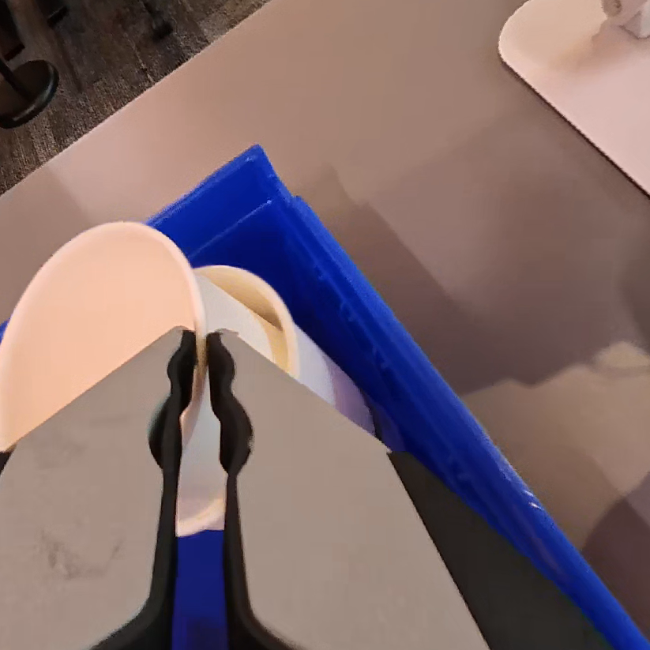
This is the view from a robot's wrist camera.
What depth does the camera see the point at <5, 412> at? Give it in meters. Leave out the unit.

0.159

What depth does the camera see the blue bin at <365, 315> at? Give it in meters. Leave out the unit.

0.223

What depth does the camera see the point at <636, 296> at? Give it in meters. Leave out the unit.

0.300

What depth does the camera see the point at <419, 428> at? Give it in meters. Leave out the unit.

0.229

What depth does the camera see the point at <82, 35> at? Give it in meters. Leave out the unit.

1.958

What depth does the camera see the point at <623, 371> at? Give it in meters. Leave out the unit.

0.286

